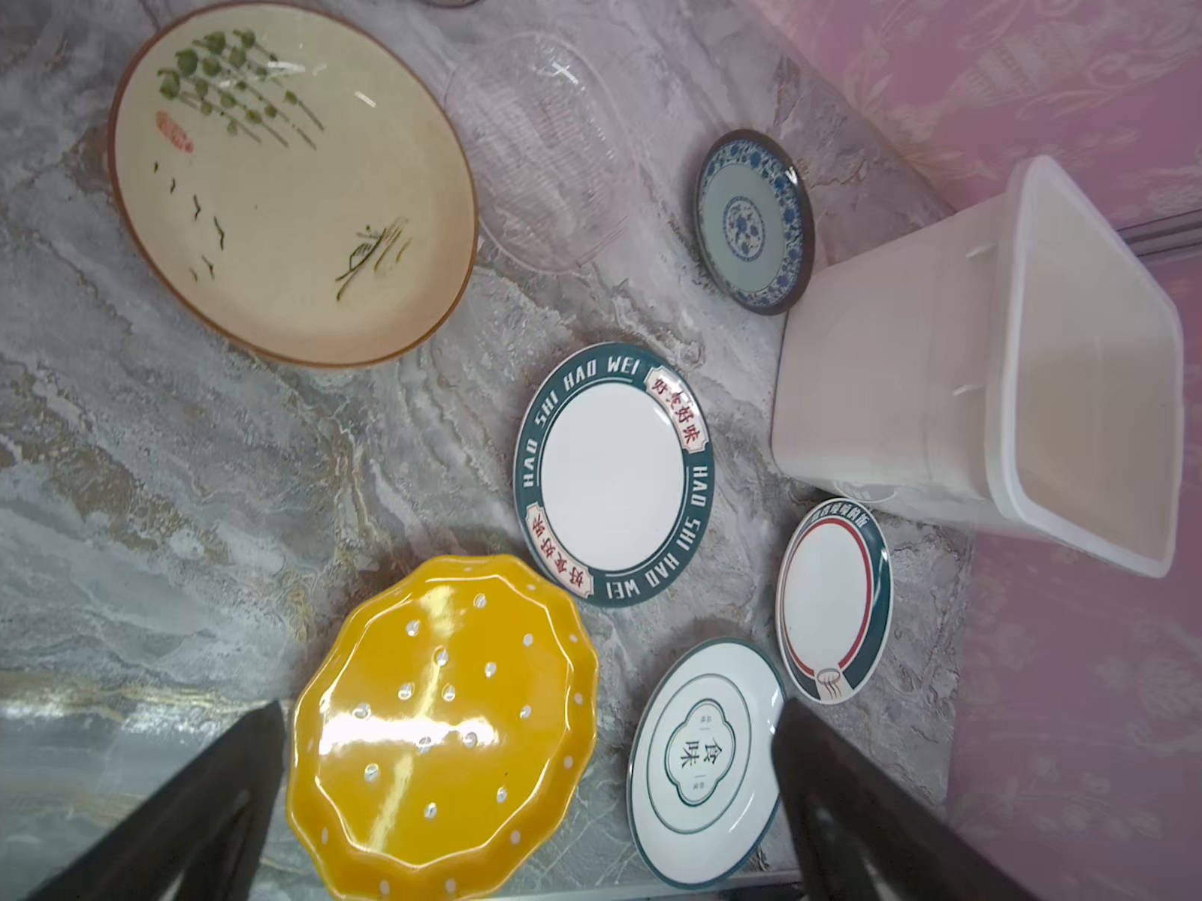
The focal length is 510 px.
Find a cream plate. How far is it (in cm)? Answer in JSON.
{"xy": [290, 167], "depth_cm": 28.6}
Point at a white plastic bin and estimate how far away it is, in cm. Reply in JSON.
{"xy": [981, 392], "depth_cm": 31.4}
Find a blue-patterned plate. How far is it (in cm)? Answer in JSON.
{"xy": [756, 214], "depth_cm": 46.4}
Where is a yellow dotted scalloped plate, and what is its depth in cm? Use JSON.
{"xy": [445, 718], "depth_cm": 32.0}
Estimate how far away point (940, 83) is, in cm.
52.2
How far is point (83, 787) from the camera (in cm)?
24.3
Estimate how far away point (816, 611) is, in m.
0.490
